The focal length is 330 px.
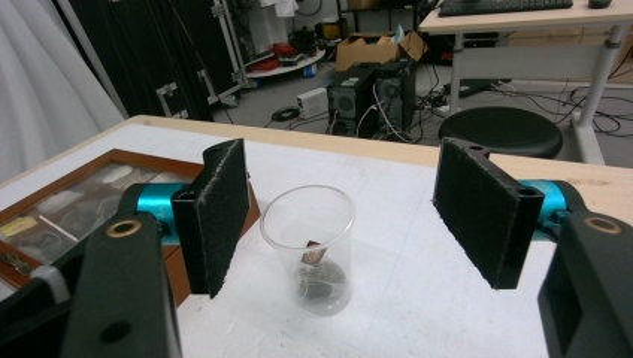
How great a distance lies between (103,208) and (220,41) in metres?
2.390

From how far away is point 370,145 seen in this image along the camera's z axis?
51.1 cm

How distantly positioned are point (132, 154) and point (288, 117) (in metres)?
1.898

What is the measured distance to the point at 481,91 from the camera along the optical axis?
2145mm

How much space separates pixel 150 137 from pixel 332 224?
51.8 cm

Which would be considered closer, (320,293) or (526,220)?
(526,220)

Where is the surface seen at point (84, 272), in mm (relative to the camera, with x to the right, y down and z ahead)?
(-41, 17, 57)

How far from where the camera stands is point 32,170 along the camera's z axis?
60.6 cm

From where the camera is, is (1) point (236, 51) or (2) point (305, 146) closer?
(2) point (305, 146)

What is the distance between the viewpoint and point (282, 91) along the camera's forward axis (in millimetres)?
2768

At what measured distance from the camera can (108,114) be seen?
5.721 ft

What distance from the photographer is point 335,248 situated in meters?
0.219

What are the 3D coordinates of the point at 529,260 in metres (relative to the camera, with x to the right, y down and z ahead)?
(0.188, 0.072, 0.284)

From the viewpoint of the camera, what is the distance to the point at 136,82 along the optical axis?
1.860 m

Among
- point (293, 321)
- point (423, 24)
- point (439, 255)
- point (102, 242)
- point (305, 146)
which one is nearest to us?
point (102, 242)

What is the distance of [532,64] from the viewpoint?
1.489 m

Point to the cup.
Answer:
[311,246]

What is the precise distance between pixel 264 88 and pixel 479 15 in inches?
79.46
